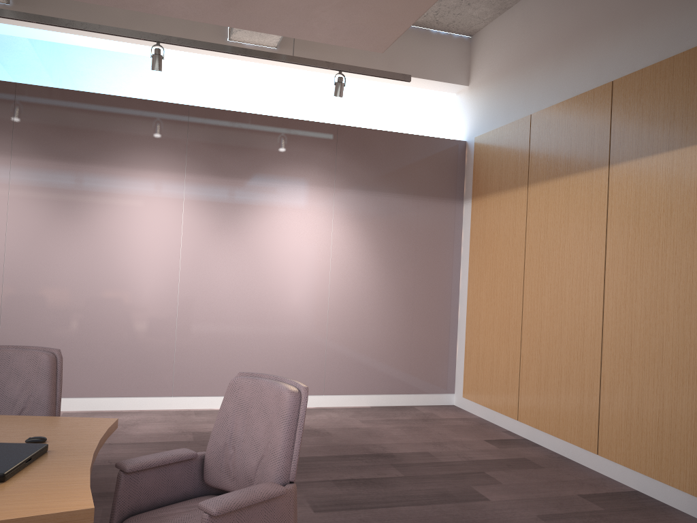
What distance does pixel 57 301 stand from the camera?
5.68 metres

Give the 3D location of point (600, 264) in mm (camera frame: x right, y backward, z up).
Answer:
(1980, -4740, -24)

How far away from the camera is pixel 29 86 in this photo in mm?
5623

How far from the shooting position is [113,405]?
582 centimetres

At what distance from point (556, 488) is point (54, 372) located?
10.9 ft

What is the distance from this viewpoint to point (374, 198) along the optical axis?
6.64 m

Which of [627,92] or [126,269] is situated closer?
[627,92]

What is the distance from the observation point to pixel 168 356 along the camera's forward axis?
235 inches

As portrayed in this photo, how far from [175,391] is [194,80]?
3227mm

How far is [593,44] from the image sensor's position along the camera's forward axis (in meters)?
4.98

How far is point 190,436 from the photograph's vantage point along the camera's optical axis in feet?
16.6

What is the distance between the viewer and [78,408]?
18.8 ft

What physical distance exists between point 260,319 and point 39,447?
166 inches

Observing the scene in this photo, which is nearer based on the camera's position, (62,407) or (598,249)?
(598,249)

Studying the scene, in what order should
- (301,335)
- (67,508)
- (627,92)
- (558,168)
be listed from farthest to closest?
(301,335) > (558,168) > (627,92) > (67,508)

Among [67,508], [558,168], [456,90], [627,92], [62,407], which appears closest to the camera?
[67,508]

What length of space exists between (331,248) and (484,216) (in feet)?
5.53

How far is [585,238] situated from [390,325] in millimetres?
2463

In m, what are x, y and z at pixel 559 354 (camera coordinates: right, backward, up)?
(1.80, -5.16, -0.79)

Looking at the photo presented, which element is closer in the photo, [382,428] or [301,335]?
[382,428]

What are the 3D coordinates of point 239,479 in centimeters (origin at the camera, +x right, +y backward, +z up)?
(-45, -250, -90)

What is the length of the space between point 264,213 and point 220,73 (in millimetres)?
1607

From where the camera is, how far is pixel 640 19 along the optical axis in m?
4.49
